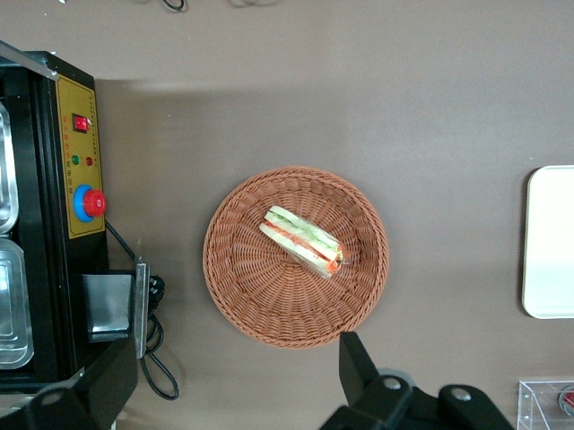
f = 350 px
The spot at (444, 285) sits 60.8 centimetres from the camera.
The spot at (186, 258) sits 60.5 centimetres from the camera.
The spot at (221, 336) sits 62.0 centimetres from the camera.
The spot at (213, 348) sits 62.3 centimetres from the camera.
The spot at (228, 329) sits 61.8 centimetres from the camera.
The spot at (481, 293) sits 60.9 centimetres from the camera.
